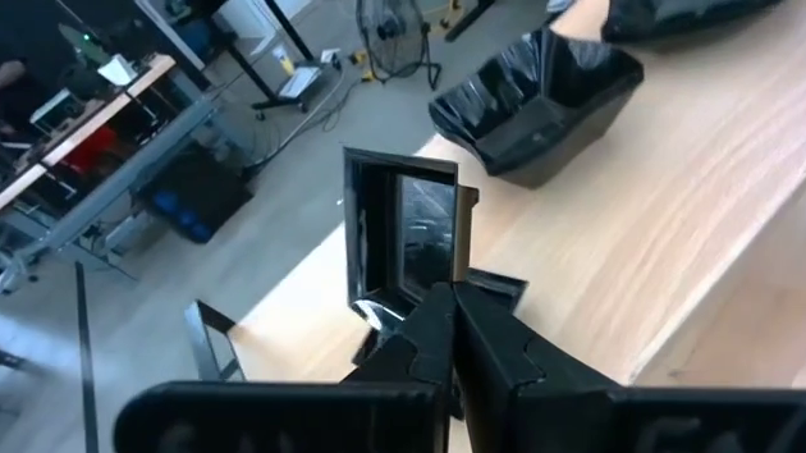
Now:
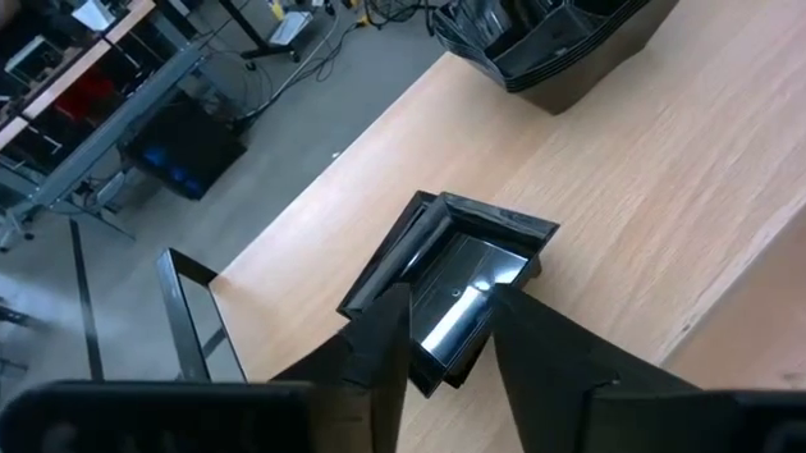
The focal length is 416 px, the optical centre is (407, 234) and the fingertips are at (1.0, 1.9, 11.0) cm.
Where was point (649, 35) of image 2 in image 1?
[608, 124]
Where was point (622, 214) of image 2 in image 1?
[584, 279]
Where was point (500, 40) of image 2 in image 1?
[485, 121]
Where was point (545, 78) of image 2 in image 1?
[522, 163]
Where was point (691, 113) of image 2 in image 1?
[640, 194]
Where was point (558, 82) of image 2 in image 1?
[532, 166]
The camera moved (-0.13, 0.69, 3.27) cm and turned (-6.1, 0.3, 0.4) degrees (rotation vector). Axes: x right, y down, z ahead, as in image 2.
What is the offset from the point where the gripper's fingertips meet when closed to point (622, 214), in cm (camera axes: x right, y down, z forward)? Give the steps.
Same point in image 1: (584, 279)
Lens distortion: small
Without the rotation = (584, 279) rotated by (6.1, -0.3, -0.4) degrees = (581, 233)
Disparity in x = 581 − 622 = -41 px
Pixels from centre = 581 − 407 = 174 px
Depth = (focal length × move right − pixels from centre × move ahead) ÷ disparity = (416 × (-0.13) − 174 × 3.27) ÷ (-41) = (-54.08 − 568.98) ÷ (-41) = -623.06 ÷ (-41) = 15.2 cm
Right of the camera = (x − centre x) × depth ÷ focal length = (622 − 407) × 15.2 ÷ 416 = 7.9 cm
Down from the camera = (y − centre y) × depth ÷ focal length = (214 − 234) × 15.2 ÷ 416 = -0.7 cm
From the fingertips = (right, down, depth) − fingertips = (7.9, -0.7, 15.2) − (1.0, 1.9, 11.0) = (6.9, -2.6, 4.2) cm
Between the fingers? no
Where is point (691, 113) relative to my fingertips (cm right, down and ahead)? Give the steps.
Same point in image 1: (640, 194)
Lens distortion: small
Without the rotation = (640, 194) rotated by (6.1, -0.3, -0.4) degrees = (640, 147)
Disparity in x = 640 − 691 = -51 px
Pixels from centre = 640 − 407 = 233 px
Depth = (focal length × move right − pixels from centre × move ahead) ÷ disparity = (416 × (-0.13) − 233 × 3.27) ÷ (-51) = (-54.08 − 761.91) ÷ (-51) = -815.99 ÷ (-51) = 16.0 cm
Right of the camera ≈ 11.1 cm
Down from the camera ≈ -4.7 cm
From the fingertips = (right, down, depth) − fingertips = (11.1, -4.7, 16.0) − (1.0, 1.9, 11.0) = (10.1, -6.6, 5.0) cm
Between the fingers? no
